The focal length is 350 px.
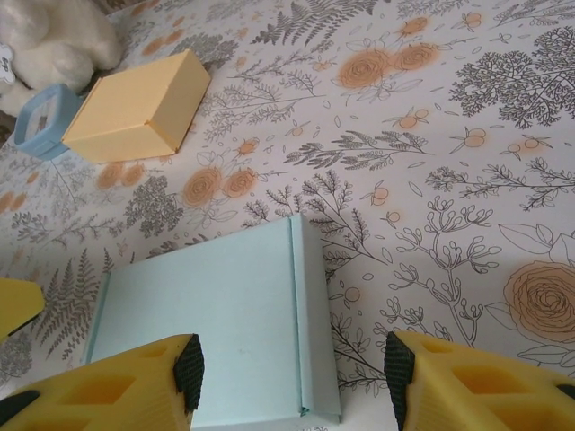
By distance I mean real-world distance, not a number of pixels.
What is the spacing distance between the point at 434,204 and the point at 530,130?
72mm

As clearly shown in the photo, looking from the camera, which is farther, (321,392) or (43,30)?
(43,30)

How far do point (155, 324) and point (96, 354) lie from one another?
0.047 meters

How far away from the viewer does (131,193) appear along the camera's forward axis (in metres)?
0.355

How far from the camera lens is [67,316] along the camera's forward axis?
1.009ft

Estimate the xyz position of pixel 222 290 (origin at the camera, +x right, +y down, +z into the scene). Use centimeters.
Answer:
(-3.8, 4.2, 19.6)

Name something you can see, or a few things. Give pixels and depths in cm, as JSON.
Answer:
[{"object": "orange closed box", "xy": [135, 112], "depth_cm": 34.3}, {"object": "lid", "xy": [225, 314], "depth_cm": 18.7}]

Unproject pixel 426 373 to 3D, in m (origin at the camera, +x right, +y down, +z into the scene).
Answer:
(0.027, 0.032, 0.069)

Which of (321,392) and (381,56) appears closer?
(321,392)

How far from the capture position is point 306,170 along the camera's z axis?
269 mm

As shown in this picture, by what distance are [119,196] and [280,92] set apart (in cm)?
19.6

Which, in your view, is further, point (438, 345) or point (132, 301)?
point (132, 301)

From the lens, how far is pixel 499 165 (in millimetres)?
205

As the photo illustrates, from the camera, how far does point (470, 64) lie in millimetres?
250

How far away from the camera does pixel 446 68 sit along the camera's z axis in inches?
10.14

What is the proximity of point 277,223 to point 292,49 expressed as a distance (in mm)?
232

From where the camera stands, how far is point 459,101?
239 millimetres

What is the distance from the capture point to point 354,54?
311 mm
